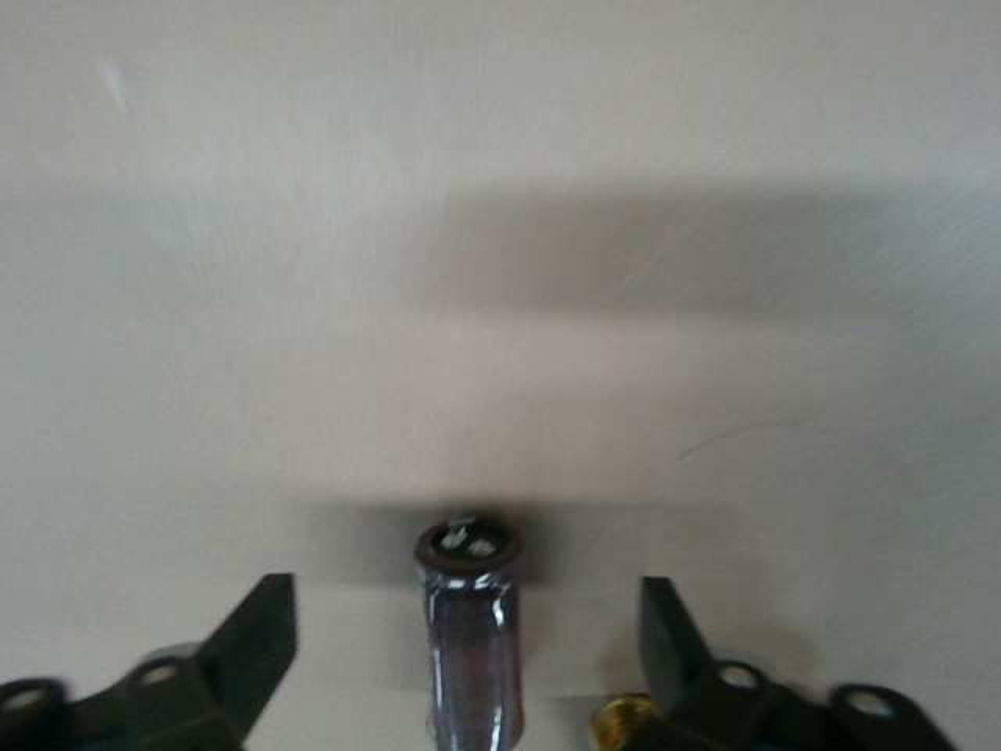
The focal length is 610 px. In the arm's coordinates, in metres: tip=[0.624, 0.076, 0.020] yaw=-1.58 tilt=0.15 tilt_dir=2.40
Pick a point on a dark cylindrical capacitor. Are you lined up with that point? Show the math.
Dark cylindrical capacitor: pixel (466, 636)
Going straight down, the gripper lands at: (467, 611)
Offset right in the picture ≈ 0.001 m
Offset up in the picture ≈ -0.004 m
Picture right, in the arm's axes = (cos(yaw), sin(yaw)) = (cos(-1.58), sin(-1.58)) = (-0.009, -1.000)
Picture up, in the arm's axes = (-sin(yaw), cos(yaw)) = (1.000, -0.009)
Move = offset right × picture right + offset up × picture up = 0.001 × (-0.009, -1.000) + (-0.004) × (1.000, -0.009) = (-0.004, -0.001) m
Target = tip + move = (0.624, 0.076) + (-0.004, -0.001) = (0.620, 0.075) m
Length of the move = √((-0.004)² + (-0.001)²) = 0.004 m
Lined up (within 0.02 m)? 0.004 < 0.02, so yes
